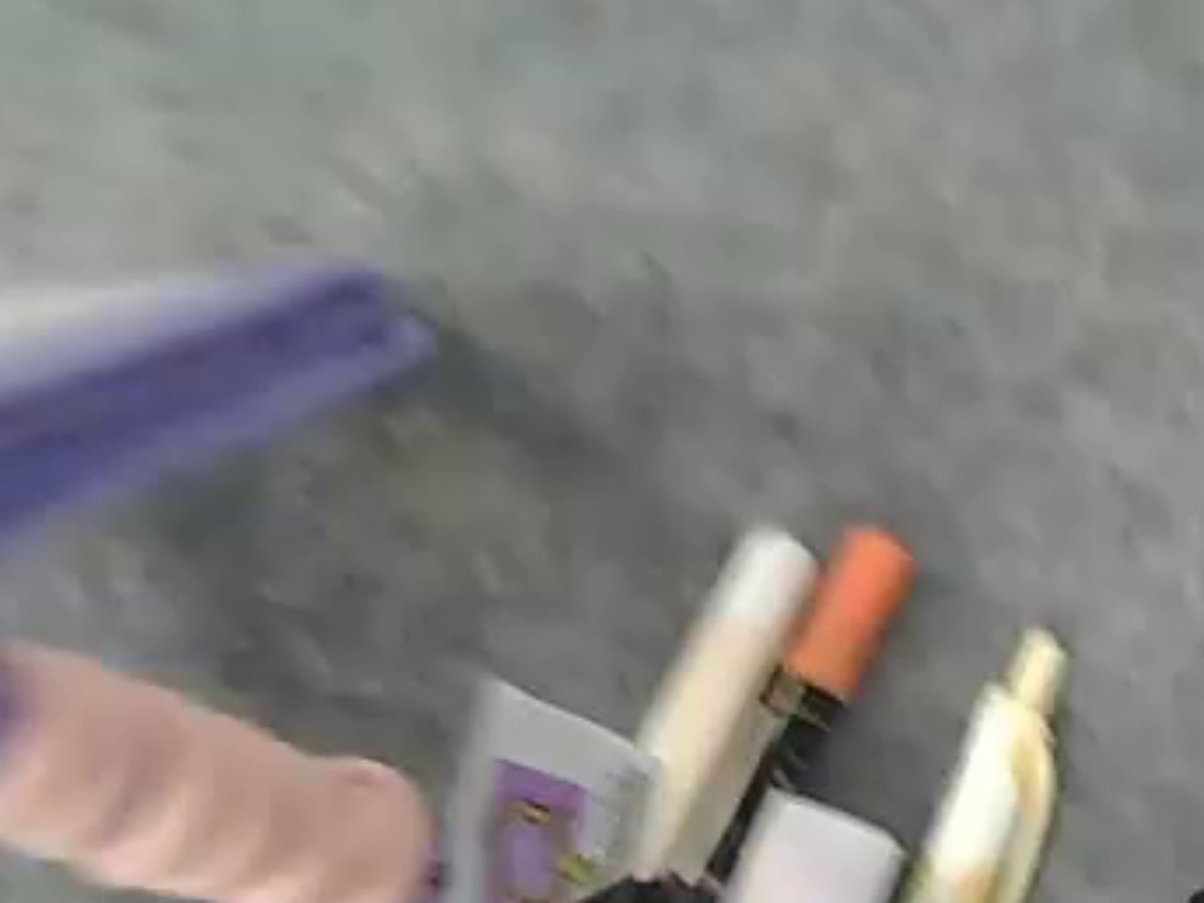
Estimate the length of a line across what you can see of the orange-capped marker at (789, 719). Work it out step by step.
Real size ≈ 6.0 cm
Edge pixels: (694, 891), (892, 537)
Apparent size = √((892 - 694)² + (891 - 537)²) = 406 px
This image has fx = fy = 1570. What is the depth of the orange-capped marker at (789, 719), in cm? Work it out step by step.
Distance = focal length × real size / apparent size = 1570 × 6.0 / 406 = 23.2 cm
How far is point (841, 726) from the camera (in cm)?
23.8
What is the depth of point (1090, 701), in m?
0.232
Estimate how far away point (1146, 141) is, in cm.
25.7
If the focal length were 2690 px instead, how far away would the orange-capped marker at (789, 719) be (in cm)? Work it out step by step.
Distance = focal length × real size / apparent size = 2690 × 6.0 / 406 = 39.8 cm
